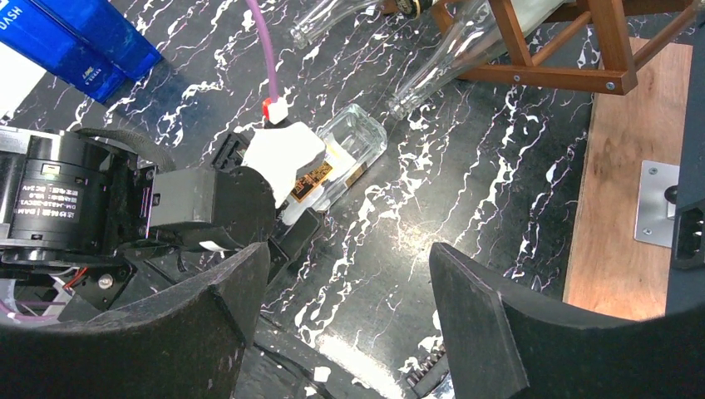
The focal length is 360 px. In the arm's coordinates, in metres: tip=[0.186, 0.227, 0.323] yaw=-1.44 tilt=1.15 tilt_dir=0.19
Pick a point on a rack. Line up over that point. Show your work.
Rack: pixel (608, 18)
Spot straight below the gripper: (384, 286)
Gap right in the image ≈ 0.194 m
Gap up in the image ≈ 0.192 m
Image right, in the arm's axes = (cos(yaw), sin(yaw)) = (cos(-1.44), sin(-1.44)) = (0.130, -0.991)
Image up, in the arm's axes = (-sin(yaw), cos(yaw)) = (0.991, 0.130)
Move = gap right * image right + gap up * image up = 0.194 * (0.130, -0.991) + 0.192 * (0.991, 0.130) = (0.215, -0.167) m
Target = tip + move = (0.186, 0.227) + (0.215, -0.167) = (0.401, 0.060) m
Length of the move = sqrt(0.215^2 + (-0.167)^2) = 0.272 m
Lined up before the move (within 0.02 m)? 0.272 >= 0.02, so no
